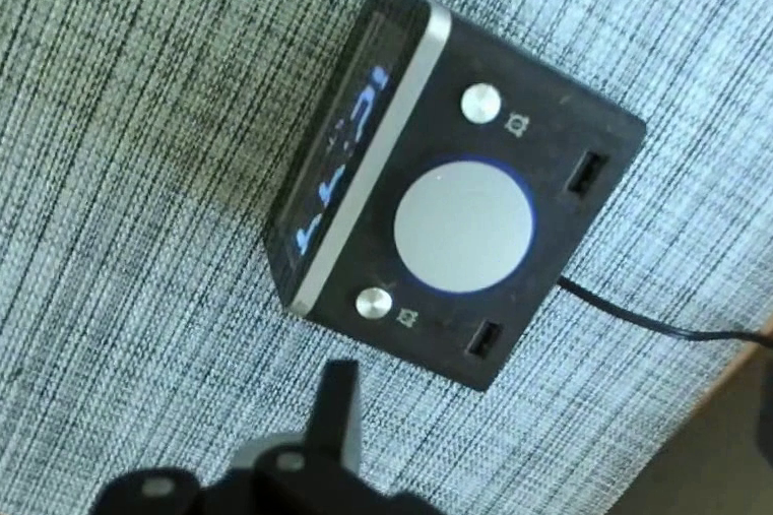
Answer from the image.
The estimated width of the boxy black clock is 9.3 cm.
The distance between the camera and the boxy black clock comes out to 20.7 cm.
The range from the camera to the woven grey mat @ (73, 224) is 26.6 cm.
